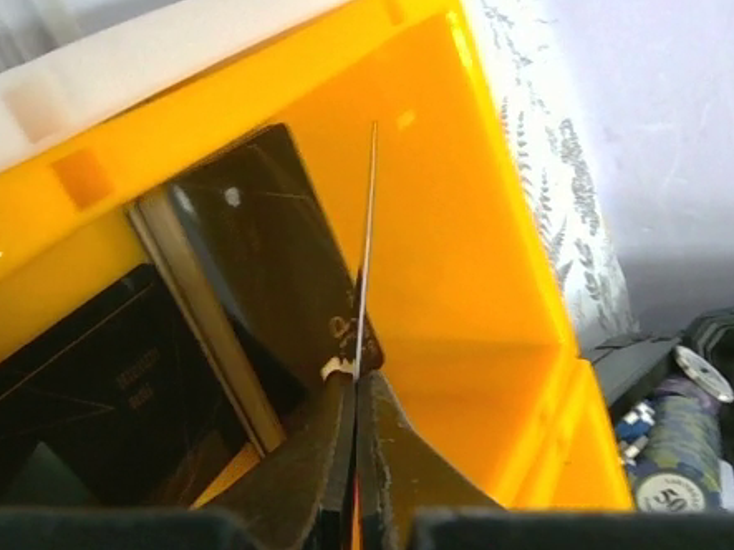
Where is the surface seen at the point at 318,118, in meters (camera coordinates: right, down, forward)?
(-0.014, -0.045, 0.207)

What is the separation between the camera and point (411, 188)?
8.00 inches

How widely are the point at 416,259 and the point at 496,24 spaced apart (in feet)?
0.737

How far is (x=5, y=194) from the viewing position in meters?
0.083

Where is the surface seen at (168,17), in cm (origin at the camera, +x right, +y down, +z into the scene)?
(-2.9, -3.8, 10.7)

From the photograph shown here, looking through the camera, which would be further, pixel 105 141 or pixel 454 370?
pixel 454 370

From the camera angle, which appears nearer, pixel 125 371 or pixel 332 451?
pixel 332 451

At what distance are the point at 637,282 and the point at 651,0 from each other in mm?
196

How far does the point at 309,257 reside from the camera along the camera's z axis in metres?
0.216

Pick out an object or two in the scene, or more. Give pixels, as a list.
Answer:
- thin card (368, 250)

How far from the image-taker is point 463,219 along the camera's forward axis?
201 mm

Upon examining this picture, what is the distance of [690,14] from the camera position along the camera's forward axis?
0.415 m

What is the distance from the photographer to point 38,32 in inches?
6.20

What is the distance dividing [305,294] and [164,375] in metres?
0.050

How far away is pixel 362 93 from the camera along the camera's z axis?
0.195 meters

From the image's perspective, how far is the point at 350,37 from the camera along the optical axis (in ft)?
0.462

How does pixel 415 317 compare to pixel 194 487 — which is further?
pixel 415 317

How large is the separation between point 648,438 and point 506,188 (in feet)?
0.585
